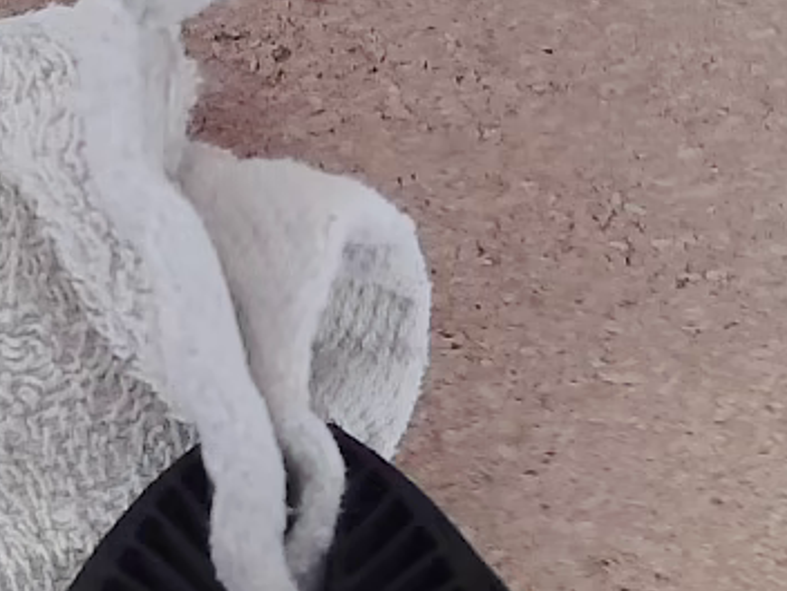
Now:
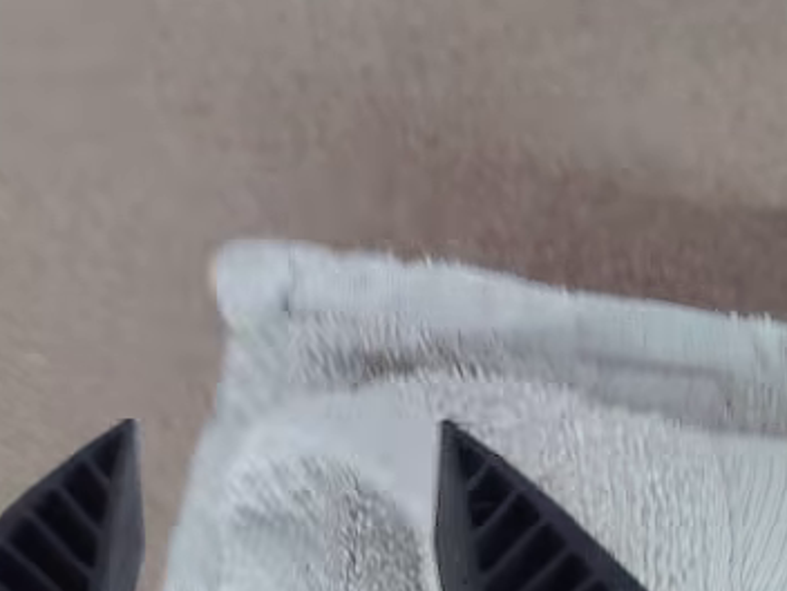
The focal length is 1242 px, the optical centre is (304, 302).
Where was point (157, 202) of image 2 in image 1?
out of view
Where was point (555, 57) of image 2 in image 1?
out of view
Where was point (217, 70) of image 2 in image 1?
out of view
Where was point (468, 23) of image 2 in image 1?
out of view
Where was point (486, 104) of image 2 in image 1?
out of view
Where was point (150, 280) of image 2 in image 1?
out of view
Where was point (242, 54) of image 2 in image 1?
out of view
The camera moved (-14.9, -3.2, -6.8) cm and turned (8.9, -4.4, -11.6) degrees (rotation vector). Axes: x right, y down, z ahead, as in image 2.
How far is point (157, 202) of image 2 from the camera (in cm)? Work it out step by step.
In image 1: out of view, so can't triangulate
Depth by eye ~ 23.8 cm
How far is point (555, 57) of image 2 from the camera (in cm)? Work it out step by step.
In image 1: out of view, so can't triangulate
Depth by eye ~ 23.4 cm
